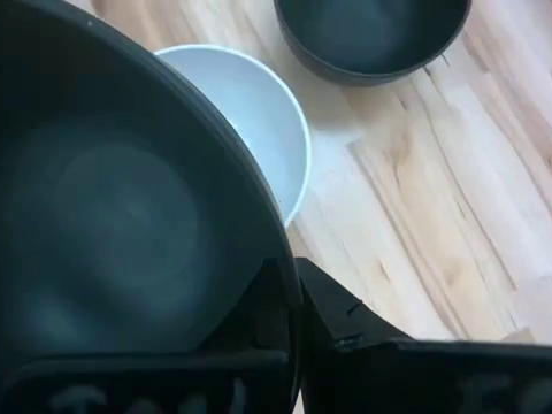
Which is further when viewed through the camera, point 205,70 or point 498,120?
point 498,120

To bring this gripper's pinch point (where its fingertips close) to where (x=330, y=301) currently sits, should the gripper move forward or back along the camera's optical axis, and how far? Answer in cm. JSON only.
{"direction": "back", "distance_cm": 3.2}

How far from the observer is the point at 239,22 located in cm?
35.8

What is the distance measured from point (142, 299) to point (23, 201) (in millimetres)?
60

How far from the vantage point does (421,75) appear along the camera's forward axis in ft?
1.189

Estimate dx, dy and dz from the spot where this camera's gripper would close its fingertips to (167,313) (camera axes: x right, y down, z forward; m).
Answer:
(-0.044, 0.023, 0.036)

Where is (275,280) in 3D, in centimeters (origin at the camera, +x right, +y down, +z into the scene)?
(0.0, 1.7, 8.9)

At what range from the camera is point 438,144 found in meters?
0.357

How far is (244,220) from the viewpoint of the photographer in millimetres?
124

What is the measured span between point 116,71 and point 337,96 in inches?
10.90

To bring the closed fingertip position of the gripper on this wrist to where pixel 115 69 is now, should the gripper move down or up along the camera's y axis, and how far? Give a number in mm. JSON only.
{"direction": "up", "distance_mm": 60}

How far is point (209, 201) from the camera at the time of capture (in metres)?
0.134

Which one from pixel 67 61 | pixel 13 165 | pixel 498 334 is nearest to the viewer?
pixel 67 61

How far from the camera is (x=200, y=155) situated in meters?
0.125

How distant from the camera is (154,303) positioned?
146mm

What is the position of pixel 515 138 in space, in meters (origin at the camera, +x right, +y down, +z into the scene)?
(0.219, -0.063, 0.361)

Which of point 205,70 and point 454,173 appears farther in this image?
point 454,173

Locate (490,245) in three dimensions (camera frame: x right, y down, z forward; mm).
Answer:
(191, 35, 350)

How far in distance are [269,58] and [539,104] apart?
0.833ft

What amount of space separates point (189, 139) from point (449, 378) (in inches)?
4.10

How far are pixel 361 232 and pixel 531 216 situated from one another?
154 mm

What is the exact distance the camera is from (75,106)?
4.78 inches

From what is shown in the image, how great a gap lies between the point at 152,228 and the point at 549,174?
36.8 centimetres

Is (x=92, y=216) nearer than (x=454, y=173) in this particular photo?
Yes

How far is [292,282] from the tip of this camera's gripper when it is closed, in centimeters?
2.2

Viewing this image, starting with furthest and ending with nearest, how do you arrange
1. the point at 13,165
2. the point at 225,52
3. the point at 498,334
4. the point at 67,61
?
the point at 498,334 → the point at 225,52 → the point at 13,165 → the point at 67,61

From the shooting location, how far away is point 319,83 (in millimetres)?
357
